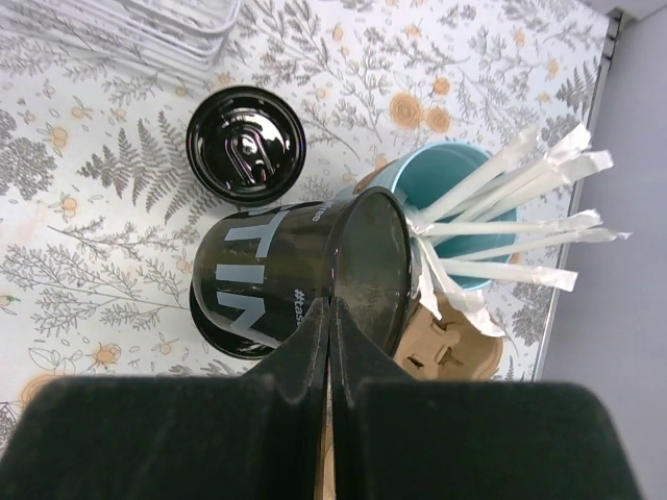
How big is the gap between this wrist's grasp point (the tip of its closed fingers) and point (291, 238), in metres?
0.03

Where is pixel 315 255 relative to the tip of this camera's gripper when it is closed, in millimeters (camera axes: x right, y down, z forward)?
(-5, -19, 3)

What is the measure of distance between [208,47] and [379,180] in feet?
0.74

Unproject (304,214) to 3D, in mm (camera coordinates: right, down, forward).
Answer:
(-12, -17, 172)

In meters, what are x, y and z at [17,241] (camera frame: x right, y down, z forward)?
(-0.263, -0.011, 0.336)

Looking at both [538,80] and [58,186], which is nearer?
[58,186]

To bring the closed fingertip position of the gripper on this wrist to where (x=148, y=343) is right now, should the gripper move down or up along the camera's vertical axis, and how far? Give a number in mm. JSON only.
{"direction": "down", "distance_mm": 60}

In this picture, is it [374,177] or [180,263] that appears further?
[180,263]

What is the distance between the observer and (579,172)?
0.25 metres

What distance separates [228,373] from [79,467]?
37.6 cm

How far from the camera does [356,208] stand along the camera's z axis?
164 millimetres

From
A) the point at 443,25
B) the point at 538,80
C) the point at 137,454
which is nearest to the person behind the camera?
the point at 137,454

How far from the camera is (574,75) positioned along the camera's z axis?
0.52 metres

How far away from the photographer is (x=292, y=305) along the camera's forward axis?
159mm

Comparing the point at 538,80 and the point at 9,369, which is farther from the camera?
the point at 538,80

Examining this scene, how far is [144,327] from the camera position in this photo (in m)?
0.36

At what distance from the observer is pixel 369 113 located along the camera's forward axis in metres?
0.43

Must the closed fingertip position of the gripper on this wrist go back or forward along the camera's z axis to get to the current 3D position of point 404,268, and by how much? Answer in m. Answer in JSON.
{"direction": "forward", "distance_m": 0.060}

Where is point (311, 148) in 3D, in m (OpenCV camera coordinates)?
(-0.023, -0.107, 0.413)

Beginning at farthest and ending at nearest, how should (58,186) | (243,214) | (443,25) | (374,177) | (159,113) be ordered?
(443,25)
(159,113)
(58,186)
(374,177)
(243,214)

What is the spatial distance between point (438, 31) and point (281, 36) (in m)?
0.18

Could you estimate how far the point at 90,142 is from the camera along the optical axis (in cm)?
35.3

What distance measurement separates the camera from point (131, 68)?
1.195 ft

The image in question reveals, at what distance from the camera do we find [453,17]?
0.47 meters

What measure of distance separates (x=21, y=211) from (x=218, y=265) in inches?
10.09

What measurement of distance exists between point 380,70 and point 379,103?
37 mm

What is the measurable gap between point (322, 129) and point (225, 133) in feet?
0.42
